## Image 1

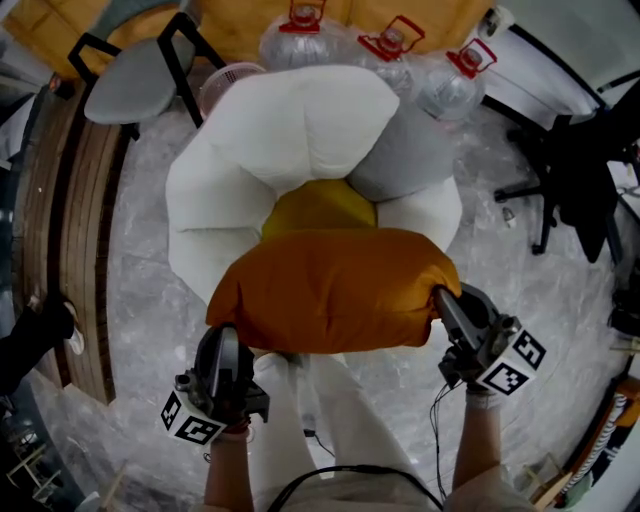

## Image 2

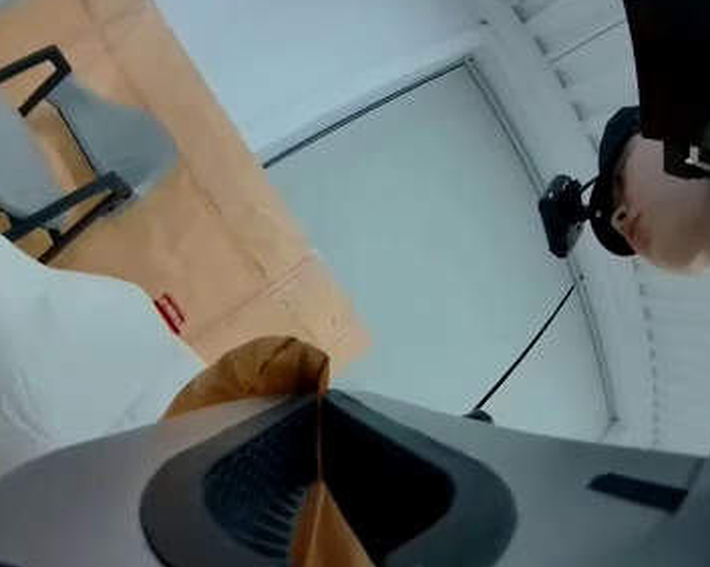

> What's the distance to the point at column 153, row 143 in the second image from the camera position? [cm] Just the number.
74
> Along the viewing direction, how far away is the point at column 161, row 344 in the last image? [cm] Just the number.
45
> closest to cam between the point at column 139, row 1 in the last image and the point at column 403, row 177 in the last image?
point at column 139, row 1 in the last image
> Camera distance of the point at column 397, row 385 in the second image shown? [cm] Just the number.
151
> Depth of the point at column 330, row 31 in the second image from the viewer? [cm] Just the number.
106
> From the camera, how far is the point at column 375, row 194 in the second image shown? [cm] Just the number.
141
